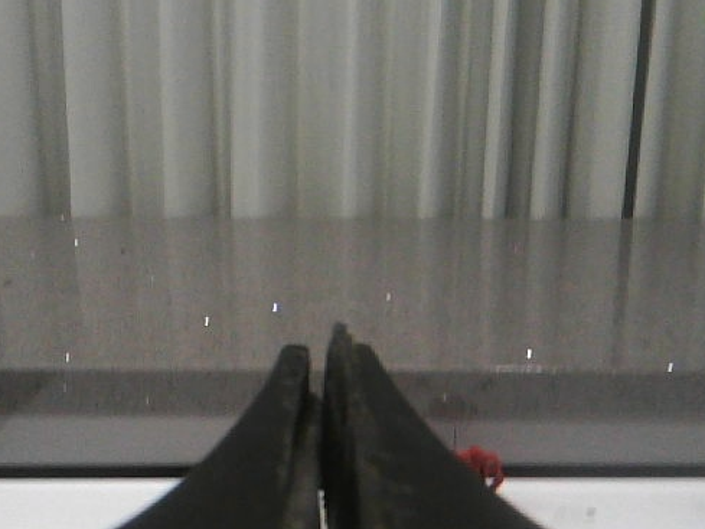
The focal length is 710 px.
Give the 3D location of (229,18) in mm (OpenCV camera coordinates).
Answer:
(-194, -391, 1104)

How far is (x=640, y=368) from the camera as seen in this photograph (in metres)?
0.59

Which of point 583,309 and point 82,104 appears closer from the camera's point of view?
point 583,309

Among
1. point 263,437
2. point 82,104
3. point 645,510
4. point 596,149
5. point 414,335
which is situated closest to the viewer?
point 263,437

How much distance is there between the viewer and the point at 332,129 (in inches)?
46.39

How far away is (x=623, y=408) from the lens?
591 mm

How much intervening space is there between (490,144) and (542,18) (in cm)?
21.6

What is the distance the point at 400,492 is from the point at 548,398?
54.1 centimetres

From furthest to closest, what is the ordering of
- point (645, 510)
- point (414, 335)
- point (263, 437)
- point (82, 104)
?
point (82, 104)
point (414, 335)
point (645, 510)
point (263, 437)

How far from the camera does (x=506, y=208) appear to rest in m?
1.23

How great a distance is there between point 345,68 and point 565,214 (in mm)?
456

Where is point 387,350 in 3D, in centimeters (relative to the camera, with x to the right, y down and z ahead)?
(3.0, 7.4, 61.3)

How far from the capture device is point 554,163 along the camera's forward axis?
119.3cm

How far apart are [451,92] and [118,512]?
844 millimetres

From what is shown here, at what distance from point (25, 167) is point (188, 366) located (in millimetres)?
740

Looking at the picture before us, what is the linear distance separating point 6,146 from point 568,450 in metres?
0.97

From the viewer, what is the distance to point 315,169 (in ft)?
4.00

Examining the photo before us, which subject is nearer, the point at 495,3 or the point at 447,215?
the point at 495,3

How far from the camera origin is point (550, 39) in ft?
3.72

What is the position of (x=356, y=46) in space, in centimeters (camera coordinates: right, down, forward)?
(0.7, -34.8, 111.8)

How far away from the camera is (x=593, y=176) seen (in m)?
1.20

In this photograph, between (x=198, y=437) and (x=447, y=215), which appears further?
(x=447, y=215)

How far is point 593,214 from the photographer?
1218 mm
